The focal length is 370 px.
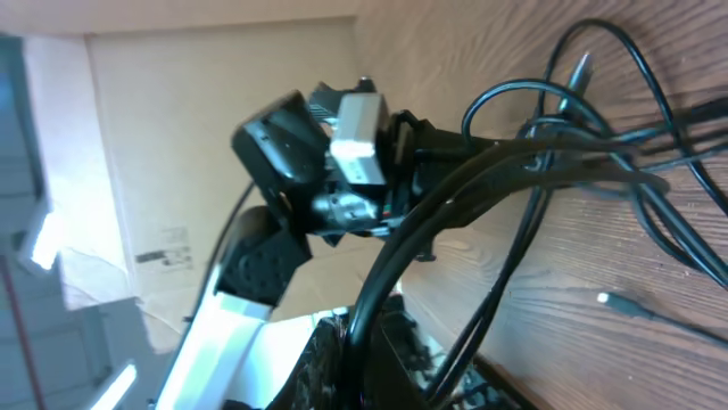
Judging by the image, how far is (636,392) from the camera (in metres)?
0.320

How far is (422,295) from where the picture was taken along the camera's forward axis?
847 millimetres

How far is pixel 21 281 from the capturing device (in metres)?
2.635

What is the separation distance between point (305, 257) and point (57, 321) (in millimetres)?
3353

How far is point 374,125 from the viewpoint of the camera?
0.207m

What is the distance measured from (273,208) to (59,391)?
359.8 centimetres

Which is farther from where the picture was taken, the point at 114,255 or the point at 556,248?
the point at 114,255

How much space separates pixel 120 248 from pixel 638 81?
1.163 metres

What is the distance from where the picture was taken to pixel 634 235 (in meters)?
0.294

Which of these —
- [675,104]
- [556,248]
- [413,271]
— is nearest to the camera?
[675,104]

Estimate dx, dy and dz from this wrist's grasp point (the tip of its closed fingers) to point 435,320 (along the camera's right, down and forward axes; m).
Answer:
(0.159, 0.217, 0.697)

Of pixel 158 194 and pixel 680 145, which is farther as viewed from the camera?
pixel 158 194

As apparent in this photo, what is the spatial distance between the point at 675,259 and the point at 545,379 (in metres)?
0.253

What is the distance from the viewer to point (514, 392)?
0.517 meters

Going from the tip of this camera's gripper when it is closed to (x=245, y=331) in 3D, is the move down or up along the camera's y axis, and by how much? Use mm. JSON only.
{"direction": "down", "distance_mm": 80}

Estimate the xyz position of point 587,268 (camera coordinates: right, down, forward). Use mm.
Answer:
(216, 62, 349)

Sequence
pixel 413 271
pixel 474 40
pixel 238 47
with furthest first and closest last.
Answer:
pixel 238 47, pixel 413 271, pixel 474 40

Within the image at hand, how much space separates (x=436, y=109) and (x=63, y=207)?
1015 mm

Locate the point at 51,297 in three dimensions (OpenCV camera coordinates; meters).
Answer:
(-2.264, 0.692, 2.676)

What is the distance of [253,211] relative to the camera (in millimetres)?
338

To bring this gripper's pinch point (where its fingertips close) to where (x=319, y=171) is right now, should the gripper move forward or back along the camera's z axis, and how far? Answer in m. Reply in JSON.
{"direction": "forward", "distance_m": 0.204}

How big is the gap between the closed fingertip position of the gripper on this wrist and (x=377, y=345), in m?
0.019

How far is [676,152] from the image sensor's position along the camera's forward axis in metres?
0.251

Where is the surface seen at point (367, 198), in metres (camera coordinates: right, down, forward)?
(0.005, -0.003, 0.272)

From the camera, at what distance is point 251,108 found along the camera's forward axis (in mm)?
994

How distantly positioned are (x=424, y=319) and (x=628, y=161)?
25.96 inches
